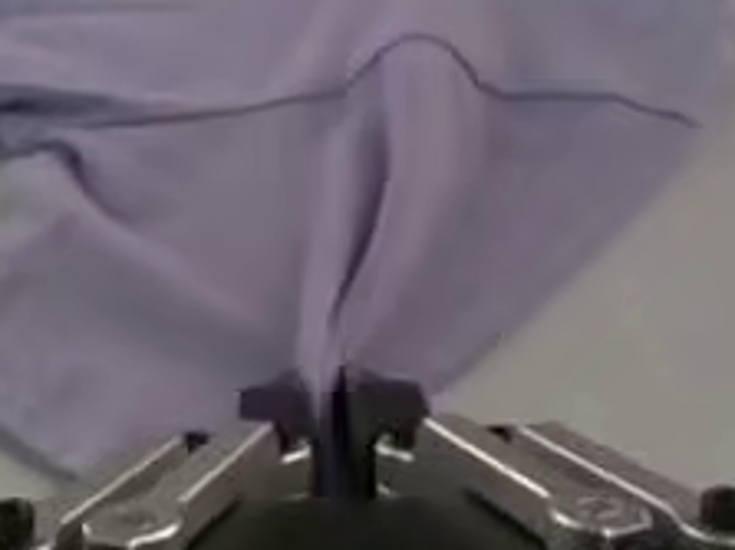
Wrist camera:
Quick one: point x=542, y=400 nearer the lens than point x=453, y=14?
Yes.
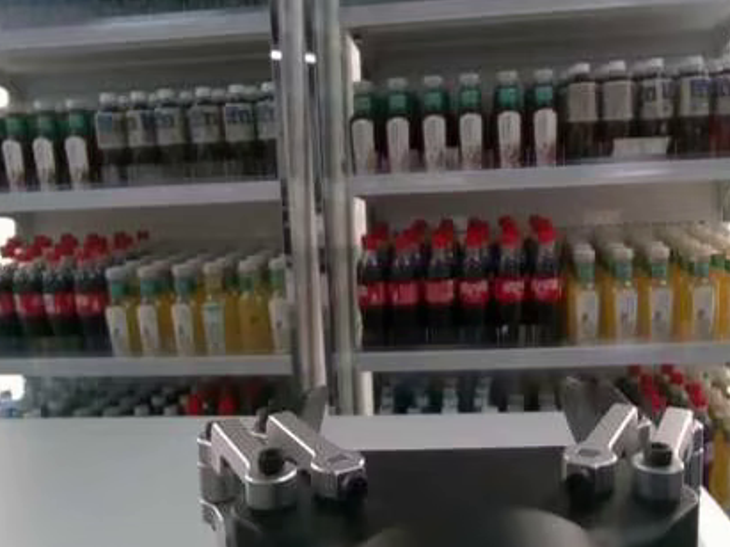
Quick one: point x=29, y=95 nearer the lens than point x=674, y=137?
No.
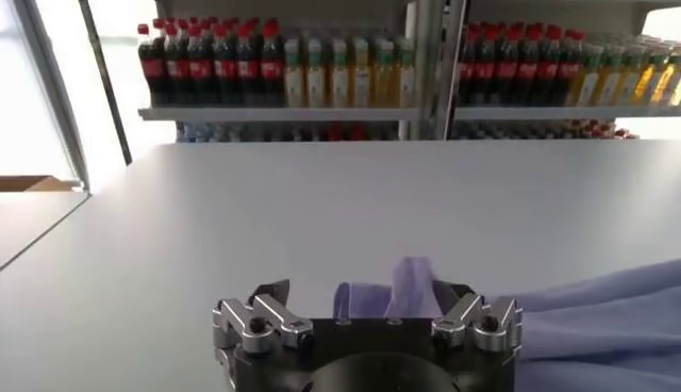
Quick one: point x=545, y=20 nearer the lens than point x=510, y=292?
No.
